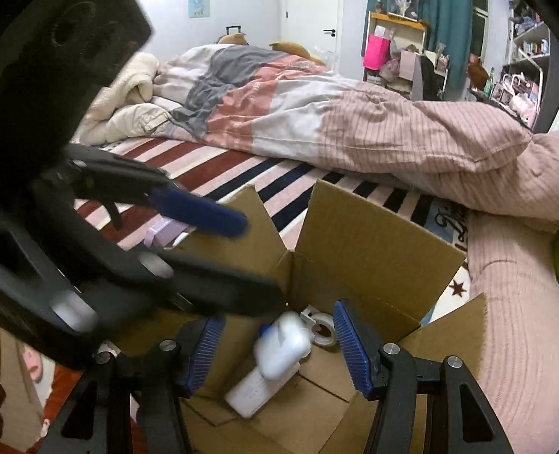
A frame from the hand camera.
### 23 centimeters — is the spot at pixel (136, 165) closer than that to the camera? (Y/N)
Y.

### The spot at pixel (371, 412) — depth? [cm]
Its depth is about 13.7 centimeters.

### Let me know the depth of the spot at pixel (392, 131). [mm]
Roughly 366 millimeters from the viewpoint.

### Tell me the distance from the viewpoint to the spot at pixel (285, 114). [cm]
The camera is 47.2 centimeters from the spot at pixel (285, 114).

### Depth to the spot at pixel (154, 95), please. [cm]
The camera is 65.1 centimeters from the spot at pixel (154, 95).

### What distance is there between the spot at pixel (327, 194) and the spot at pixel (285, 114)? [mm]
Just about 378 millimeters.

